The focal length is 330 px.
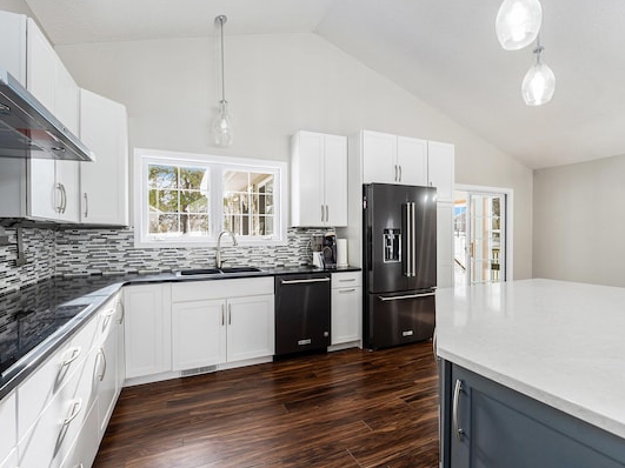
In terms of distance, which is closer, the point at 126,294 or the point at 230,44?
the point at 126,294

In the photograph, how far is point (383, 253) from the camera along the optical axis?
3.43m

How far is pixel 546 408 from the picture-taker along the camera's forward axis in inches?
29.7

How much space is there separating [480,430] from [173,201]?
3.23m

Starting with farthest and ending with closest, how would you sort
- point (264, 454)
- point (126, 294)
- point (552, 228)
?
point (552, 228) > point (126, 294) > point (264, 454)

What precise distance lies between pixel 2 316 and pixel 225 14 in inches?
118

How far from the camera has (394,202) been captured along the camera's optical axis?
348cm

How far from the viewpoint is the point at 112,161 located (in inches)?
105

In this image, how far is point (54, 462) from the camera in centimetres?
115

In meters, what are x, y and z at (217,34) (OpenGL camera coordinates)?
(-0.98, 2.05, -3.42)

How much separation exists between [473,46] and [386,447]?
11.9 feet

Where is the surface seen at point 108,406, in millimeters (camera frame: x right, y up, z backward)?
(-1253, -1064, -2028)

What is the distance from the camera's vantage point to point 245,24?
11.0ft

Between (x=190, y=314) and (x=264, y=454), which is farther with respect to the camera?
(x=190, y=314)

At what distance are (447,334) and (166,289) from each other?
7.55 ft

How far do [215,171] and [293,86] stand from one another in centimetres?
136

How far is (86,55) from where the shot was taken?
3016mm

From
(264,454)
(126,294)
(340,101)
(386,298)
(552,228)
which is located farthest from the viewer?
(552,228)

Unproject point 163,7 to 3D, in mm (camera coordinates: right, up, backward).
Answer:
(-1247, 1892, -2786)

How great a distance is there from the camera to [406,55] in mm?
3762

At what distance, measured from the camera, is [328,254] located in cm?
360

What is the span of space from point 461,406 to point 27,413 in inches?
50.6

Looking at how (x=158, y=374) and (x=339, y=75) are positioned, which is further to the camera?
(x=339, y=75)
